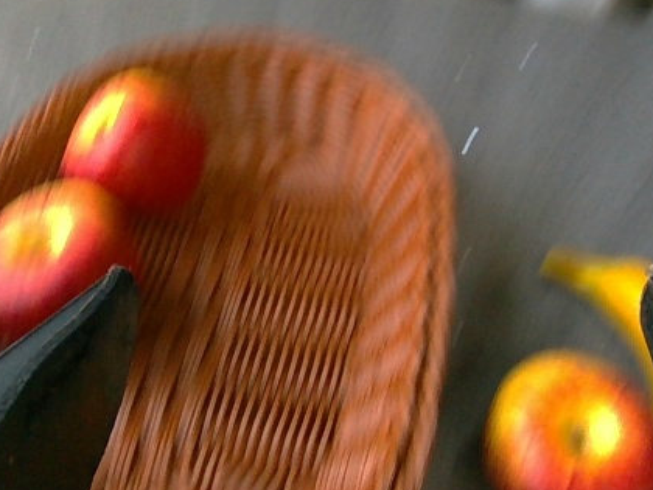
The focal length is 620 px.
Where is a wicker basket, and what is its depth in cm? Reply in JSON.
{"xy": [282, 403], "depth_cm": 28.7}
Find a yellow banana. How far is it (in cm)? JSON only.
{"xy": [610, 282], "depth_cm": 33.9}
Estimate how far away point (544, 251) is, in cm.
38.3
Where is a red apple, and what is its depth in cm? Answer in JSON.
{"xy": [139, 134], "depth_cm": 31.6}
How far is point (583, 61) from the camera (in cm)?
54.1
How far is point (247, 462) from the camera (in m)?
0.266
